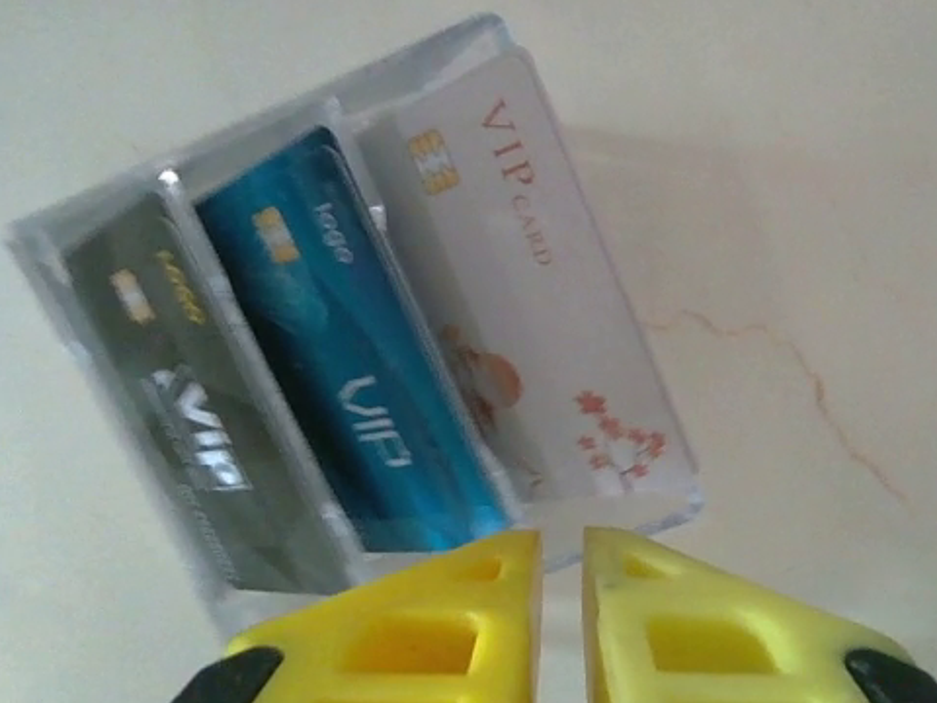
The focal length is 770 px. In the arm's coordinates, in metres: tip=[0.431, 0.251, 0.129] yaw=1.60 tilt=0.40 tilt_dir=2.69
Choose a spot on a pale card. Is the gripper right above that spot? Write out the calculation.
Pale card: pixel (537, 293)
Going straight down, the gripper lands at: (501, 425)
Error right in the picture ≈ 0.006 m
Error up in the picture ≈ 0.027 m
Picture right, in the arm's axes = (cos(yaw), sin(yaw)) = (cos(1.60), sin(1.60)) = (-0.029, 1.000)
Picture up, in the arm's axes = (-sin(yaw), cos(yaw)) = (-1.000, -0.029)
Move = error right × picture right + error up × picture up = 0.006 × (-0.029, 1.000) + 0.027 × (-1.000, -0.029) = (-0.027, 0.005) m
Target = tip + move = (0.431, 0.251) + (-0.027, 0.005) = (0.404, 0.256) m
Distance to move = √((-0.027)² + 0.005²) = 0.027 m
Lined up (within 0.02 m)? 0.027 ≥ 0.02, so no
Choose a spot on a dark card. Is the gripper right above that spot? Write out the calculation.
Dark card: pixel (186, 391)
Going straight down, the gripper lands at: (501, 425)
Error right in the picture ≈ -0.066 m
Error up in the picture ≈ 0.004 m
Picture right, in the arm's axes = (cos(yaw), sin(yaw)) = (cos(1.60), sin(1.60)) = (-0.029, 1.000)
Picture up, in the arm's axes = (-sin(yaw), cos(yaw)) = (-1.000, -0.029)
Move = error right × picture right + error up × picture up = -0.066 × (-0.029, 1.000) + 0.004 × (-1.000, -0.029) = (-0.002, -0.066) m
Target = tip + move = (0.431, 0.251) + (-0.002, -0.066) = (0.429, 0.185) m
Distance to move = √((-0.002)² + (-0.066)²) = 0.066 m
Lined up (within 0.02 m)? 0.066 ≥ 0.02, so no
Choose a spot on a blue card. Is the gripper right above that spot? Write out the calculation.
Blue card: pixel (352, 352)
Going straight down, the gripper lands at: (501, 425)
Error right in the picture ≈ -0.030 m
Error up in the picture ≈ 0.015 m
Picture right, in the arm's axes = (cos(yaw), sin(yaw)) = (cos(1.60), sin(1.60)) = (-0.029, 1.000)
Picture up, in the arm's axes = (-sin(yaw), cos(yaw)) = (-1.000, -0.029)
Move = error right × picture right + error up × picture up = -0.030 × (-0.029, 1.000) + 0.015 × (-1.000, -0.029) = (-0.014, -0.030) m
Target = tip + move = (0.431, 0.251) + (-0.014, -0.030) = (0.417, 0.221) m
Distance to move = √((-0.014)² + (-0.030)²) = 0.033 m
Lined up (within 0.02 m)? 0.033 ≥ 0.02, so no
